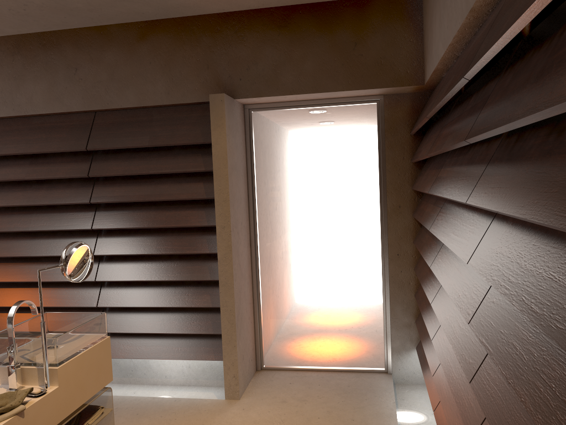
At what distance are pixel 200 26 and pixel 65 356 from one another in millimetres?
2297

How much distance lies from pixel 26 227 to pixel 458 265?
309 centimetres

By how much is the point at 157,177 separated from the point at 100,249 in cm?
67

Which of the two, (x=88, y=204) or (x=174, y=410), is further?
(x=88, y=204)

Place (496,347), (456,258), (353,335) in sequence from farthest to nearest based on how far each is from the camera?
(353,335), (456,258), (496,347)

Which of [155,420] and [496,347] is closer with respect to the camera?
[496,347]

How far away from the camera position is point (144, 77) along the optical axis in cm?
346

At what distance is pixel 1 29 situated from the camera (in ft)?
10.5

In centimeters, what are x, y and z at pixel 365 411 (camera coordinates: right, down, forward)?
(50, 122, 300)

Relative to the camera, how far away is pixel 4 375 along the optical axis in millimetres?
2104

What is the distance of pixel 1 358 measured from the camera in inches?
83.2

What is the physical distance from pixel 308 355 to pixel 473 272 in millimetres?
2174

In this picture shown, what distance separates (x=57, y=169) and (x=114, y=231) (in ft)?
2.00

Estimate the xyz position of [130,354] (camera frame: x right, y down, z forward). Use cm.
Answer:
(-110, 103, 355)

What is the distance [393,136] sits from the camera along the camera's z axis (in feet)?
11.3

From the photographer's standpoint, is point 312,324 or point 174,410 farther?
point 312,324

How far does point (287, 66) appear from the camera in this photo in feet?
10.8

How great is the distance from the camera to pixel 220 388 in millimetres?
3601

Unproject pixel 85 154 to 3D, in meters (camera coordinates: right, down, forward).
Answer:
(-1.44, -0.43, 3.59)

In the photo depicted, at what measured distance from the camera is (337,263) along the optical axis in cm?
360

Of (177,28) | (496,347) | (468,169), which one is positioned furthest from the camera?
(177,28)

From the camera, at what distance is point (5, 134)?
369 centimetres

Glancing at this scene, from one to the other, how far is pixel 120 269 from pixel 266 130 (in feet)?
4.83
